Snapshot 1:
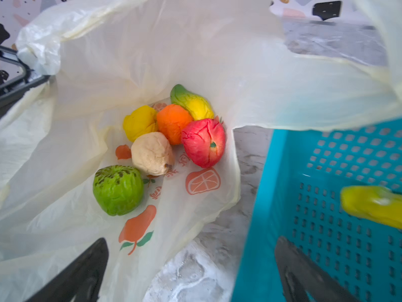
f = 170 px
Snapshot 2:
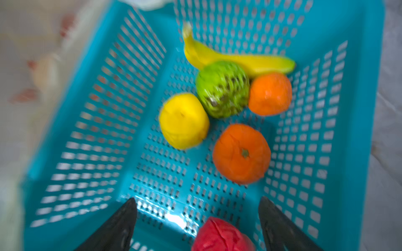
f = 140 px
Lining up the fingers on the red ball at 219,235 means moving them 0.023 m to the right and 0.074 m down.
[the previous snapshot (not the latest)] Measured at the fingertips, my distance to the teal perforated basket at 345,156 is 0.222 m.
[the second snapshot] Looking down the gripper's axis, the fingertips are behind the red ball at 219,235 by 0.019 m.
